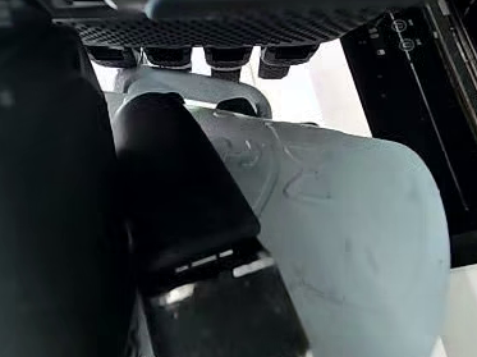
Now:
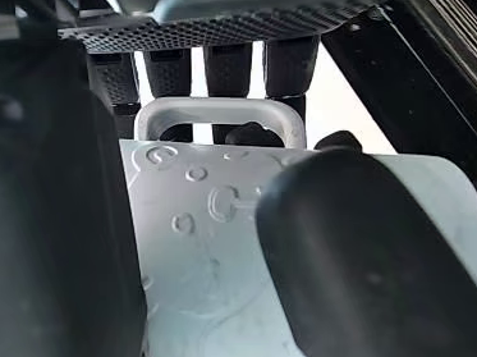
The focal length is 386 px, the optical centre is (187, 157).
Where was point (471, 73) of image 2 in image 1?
[472, 131]
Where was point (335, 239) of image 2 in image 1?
moved
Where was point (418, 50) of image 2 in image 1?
[429, 96]
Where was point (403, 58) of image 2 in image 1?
[413, 99]
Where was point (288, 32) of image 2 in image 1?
on the gripper
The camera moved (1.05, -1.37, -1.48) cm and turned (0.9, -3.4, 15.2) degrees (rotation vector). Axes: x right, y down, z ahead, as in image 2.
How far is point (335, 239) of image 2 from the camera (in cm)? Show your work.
In image 1: it moved, so can't triangulate
Depth by eye ≈ 4.8 cm
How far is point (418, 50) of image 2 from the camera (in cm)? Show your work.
In image 1: (429, 96)
Lens distortion: small
Corrected for the turn = (429, 96) rotated by (-0.9, 3.4, -15.2) degrees = (436, 33)
Shift in x = 436 - 418 = 18 px
Pixels from centre = 436 - 187 = 249 px
Depth = (focal length * move right - pixels from centre * move ahead) / shift = (386 * 1.05 - 249 * (-1.48)) / 18 = (405.3 - (-368.52)) / 18 = 773.82 / 18 = 43.0 cm
